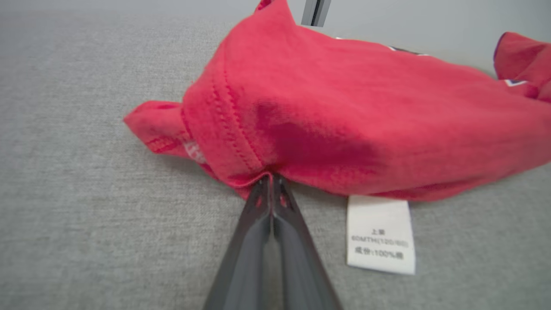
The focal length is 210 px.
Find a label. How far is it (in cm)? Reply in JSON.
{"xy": [381, 235], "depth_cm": 9.3}
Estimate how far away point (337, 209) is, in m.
0.101
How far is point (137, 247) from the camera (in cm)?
7.8
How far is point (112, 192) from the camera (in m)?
0.088
